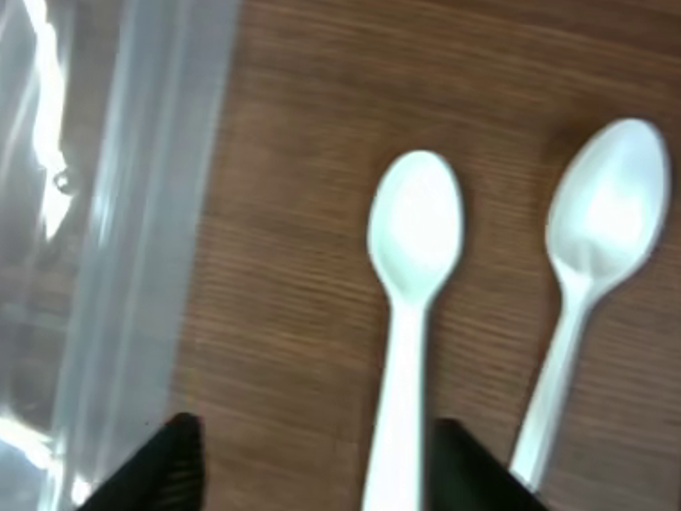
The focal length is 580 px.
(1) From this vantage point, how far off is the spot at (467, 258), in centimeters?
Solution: Looking through the camera, the spot at (467, 258) is about 22.3 cm away.
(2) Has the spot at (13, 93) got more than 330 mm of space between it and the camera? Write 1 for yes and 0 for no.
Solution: 0
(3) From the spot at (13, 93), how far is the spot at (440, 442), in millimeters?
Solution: The segment joining the spot at (13, 93) and the spot at (440, 442) has a length of 226 mm.
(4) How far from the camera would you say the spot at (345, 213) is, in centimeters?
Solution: From where the picture was taken, the spot at (345, 213) is about 22.4 cm away.
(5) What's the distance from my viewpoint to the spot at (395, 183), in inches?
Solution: The depth of the spot at (395, 183) is 8.4 in.
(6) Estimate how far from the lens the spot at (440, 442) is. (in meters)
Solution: From the lens, the spot at (440, 442) is about 0.087 m away.
